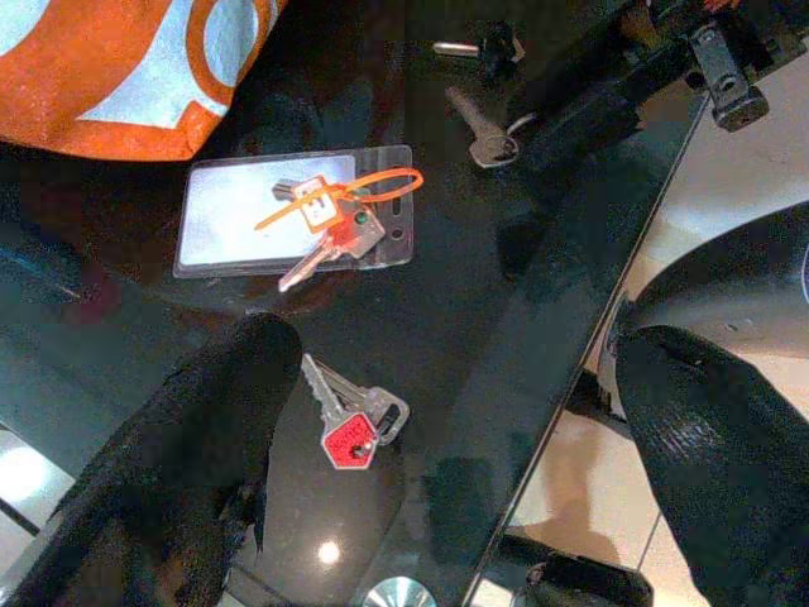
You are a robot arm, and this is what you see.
### To push the silver key located at x=493, y=148 toward the red tag located at x=349, y=445, should I put my hand on the right or left side of the silver key located at x=493, y=148, as seen from the camera?
right

### Which arrow key, right or left, moves a cursor on this image from the red tag located at x=349, y=445 toward the silver key located at x=493, y=148?
right

